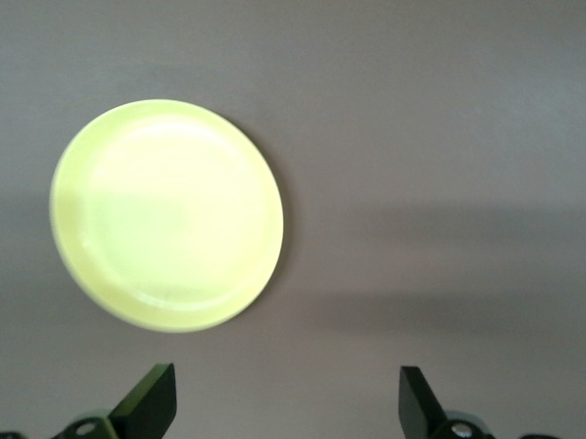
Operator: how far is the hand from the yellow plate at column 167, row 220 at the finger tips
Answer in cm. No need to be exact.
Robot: The gap from the gripper tips to the yellow plate at column 167, row 220 is around 20 centimeters.
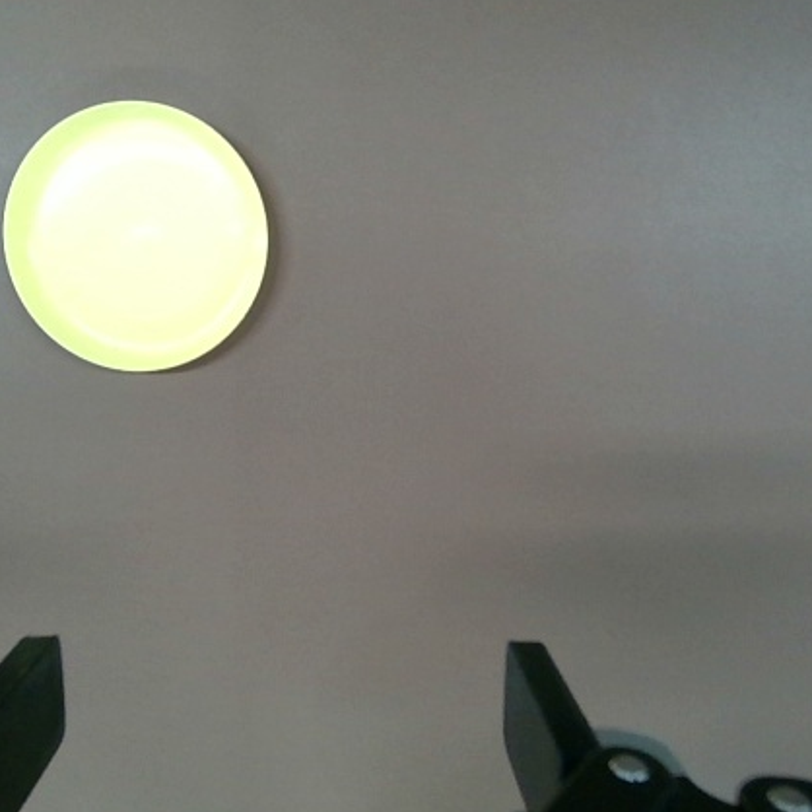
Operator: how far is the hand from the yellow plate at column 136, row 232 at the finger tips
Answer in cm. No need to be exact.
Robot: The gap from the gripper tips to the yellow plate at column 136, row 232 is around 43 centimeters.
